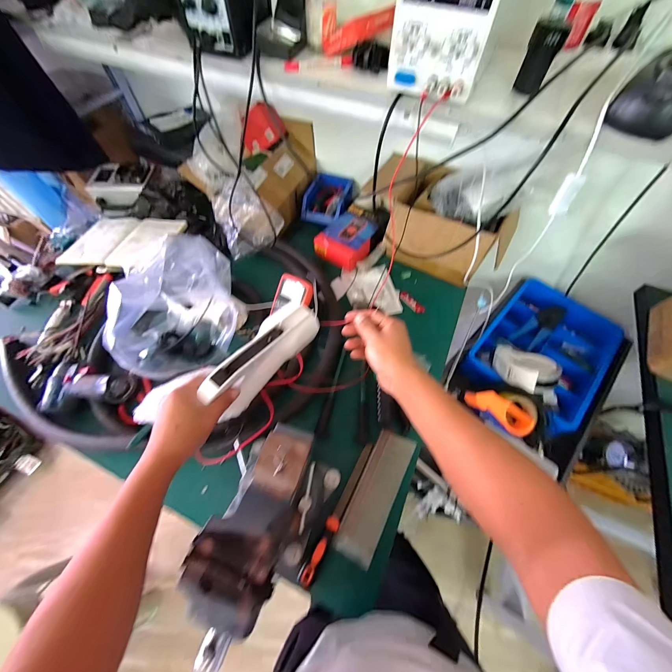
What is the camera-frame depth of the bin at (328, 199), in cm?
90.3
